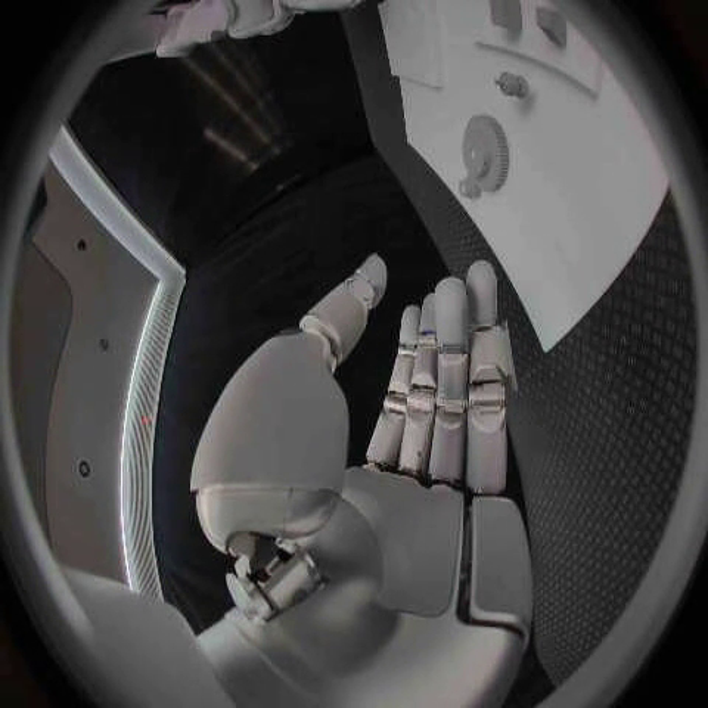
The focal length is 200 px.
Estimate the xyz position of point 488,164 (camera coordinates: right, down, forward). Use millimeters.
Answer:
(118, -137, 127)

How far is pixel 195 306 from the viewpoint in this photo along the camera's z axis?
1.517 m

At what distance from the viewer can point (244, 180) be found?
1.467 metres

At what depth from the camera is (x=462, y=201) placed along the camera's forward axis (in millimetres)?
217

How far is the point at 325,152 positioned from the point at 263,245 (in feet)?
2.883

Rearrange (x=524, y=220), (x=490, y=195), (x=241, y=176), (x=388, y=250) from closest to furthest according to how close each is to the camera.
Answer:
(x=524, y=220) → (x=490, y=195) → (x=388, y=250) → (x=241, y=176)

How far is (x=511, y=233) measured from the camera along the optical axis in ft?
0.490

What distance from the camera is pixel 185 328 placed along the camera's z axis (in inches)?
57.46

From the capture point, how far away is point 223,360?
114.1 cm

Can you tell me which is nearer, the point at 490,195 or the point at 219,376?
the point at 490,195

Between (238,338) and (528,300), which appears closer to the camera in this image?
(528,300)

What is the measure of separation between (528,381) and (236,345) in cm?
136.6

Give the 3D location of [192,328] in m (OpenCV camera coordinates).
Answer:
(-1.446, -0.183, 1.408)

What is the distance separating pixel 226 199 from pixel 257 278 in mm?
1011

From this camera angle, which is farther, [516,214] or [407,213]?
[407,213]

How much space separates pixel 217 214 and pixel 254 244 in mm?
704

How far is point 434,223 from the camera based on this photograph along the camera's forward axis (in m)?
0.357

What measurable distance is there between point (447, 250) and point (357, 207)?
1199mm

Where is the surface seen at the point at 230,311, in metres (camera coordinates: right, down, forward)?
(-0.926, -0.248, 1.287)

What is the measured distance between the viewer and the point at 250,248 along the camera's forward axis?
5.009ft

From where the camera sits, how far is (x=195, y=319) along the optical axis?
1.436 meters

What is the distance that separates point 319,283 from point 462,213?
980 mm

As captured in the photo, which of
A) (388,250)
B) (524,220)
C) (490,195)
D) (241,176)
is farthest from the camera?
(241,176)
